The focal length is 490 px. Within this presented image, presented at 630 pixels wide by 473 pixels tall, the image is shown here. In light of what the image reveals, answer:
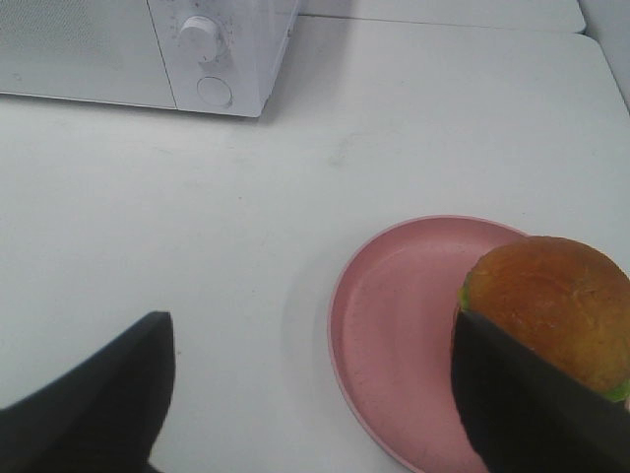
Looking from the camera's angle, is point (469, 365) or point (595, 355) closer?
point (469, 365)

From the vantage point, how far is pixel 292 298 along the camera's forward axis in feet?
1.315

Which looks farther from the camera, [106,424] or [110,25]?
[110,25]

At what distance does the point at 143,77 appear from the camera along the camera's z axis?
511mm

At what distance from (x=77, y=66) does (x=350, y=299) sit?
0.373 m

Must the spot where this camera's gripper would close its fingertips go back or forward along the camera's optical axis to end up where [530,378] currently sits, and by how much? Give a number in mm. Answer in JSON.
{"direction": "back", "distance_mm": 33}

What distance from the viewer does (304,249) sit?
0.433 meters

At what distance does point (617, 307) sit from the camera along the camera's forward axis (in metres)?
0.258

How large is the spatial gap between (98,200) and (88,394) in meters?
0.430

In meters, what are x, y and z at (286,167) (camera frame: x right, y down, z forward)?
(-0.028, -0.051, 0.501)

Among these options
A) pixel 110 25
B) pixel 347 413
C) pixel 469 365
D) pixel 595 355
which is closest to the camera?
pixel 469 365

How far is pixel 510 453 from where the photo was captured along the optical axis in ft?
0.306

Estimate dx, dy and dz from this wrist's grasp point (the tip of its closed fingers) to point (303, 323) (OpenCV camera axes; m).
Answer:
(-0.009, 0.053, 0.266)

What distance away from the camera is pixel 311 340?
1.236ft

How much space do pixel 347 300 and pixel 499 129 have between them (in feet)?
0.937

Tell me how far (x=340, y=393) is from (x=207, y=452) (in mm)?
97

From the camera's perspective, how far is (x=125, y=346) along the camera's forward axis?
9.5cm

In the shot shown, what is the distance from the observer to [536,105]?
1.857 ft

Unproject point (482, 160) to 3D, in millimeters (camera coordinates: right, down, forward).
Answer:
(173, -58, 507)

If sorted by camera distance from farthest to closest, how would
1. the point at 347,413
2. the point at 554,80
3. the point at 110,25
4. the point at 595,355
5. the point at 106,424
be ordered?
the point at 554,80 → the point at 110,25 → the point at 347,413 → the point at 595,355 → the point at 106,424

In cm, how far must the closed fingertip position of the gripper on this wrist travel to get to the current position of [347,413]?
24.6

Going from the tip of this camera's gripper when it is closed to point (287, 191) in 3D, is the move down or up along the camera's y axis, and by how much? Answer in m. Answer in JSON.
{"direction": "up", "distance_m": 0.056}

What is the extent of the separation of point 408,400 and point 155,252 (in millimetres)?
243

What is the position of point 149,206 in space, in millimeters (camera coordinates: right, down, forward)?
(-157, -10, 467)

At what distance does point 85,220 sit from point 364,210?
0.259 meters

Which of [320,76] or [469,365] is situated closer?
[469,365]

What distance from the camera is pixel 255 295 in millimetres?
403
